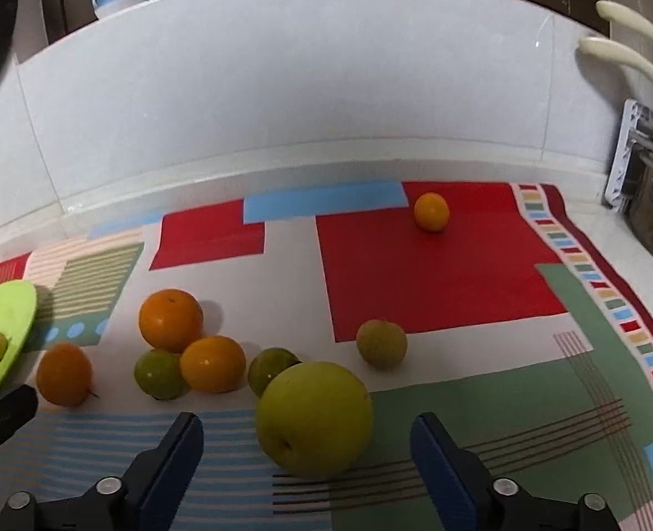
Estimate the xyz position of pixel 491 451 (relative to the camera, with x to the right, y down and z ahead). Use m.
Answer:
(0.082, 0.086, 0.134)

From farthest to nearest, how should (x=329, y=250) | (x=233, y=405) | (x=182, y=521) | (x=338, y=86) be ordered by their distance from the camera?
(x=338, y=86) > (x=329, y=250) > (x=233, y=405) > (x=182, y=521)

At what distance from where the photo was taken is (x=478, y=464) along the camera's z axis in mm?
73

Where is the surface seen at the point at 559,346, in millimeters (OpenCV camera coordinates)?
(154, 46, 183)

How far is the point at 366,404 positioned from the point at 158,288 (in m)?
0.200

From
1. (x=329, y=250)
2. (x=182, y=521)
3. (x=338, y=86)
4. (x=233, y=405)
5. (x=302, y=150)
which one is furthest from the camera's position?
(x=302, y=150)

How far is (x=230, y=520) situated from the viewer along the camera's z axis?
0.113 meters

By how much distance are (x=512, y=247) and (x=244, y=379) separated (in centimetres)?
24.5

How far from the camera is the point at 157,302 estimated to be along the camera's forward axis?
185mm

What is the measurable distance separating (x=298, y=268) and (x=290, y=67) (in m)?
0.195

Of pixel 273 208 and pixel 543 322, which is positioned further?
pixel 273 208

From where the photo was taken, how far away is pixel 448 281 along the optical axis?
0.240m

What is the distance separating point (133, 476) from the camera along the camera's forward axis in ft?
0.203

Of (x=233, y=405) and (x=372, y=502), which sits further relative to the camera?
(x=233, y=405)

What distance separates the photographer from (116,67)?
25.2cm

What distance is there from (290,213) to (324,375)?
216mm

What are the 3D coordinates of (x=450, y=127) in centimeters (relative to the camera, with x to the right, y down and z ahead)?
(13.3, -15.3, 33.5)

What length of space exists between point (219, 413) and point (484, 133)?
1.225 feet

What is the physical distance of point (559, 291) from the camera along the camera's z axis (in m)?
0.226

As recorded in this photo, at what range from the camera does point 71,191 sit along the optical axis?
0.315 m

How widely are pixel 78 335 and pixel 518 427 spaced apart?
304 millimetres

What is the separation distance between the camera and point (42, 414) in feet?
0.498

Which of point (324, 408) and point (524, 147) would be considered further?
point (524, 147)
